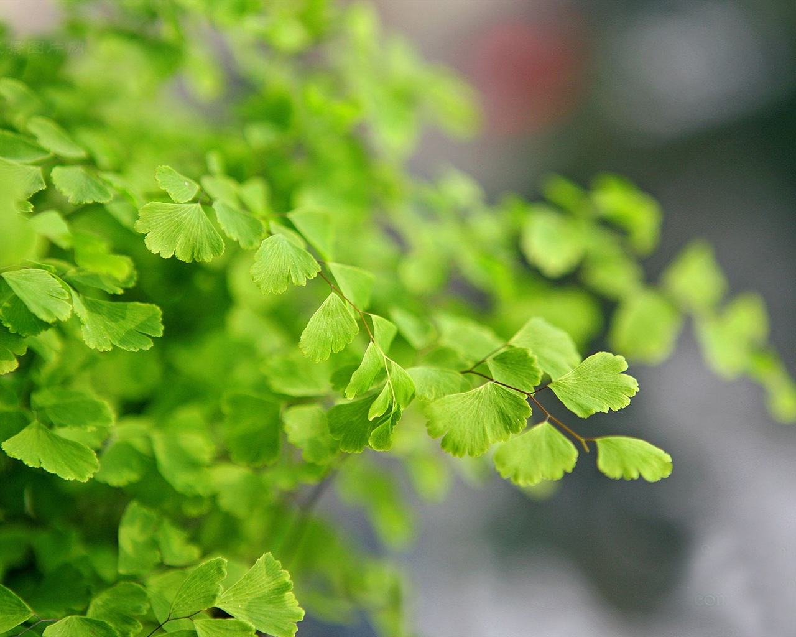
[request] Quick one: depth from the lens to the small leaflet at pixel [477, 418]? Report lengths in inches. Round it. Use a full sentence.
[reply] The distance from the camera to the small leaflet at pixel [477, 418] is 4 inches.
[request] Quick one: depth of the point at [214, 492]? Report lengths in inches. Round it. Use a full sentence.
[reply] The distance from the camera to the point at [214, 492] is 5 inches.
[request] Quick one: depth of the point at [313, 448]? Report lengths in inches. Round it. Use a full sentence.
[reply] The distance from the camera to the point at [313, 448] is 5 inches.
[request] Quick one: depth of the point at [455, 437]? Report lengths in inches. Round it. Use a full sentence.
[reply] The distance from the camera to the point at [455, 437] is 4 inches.
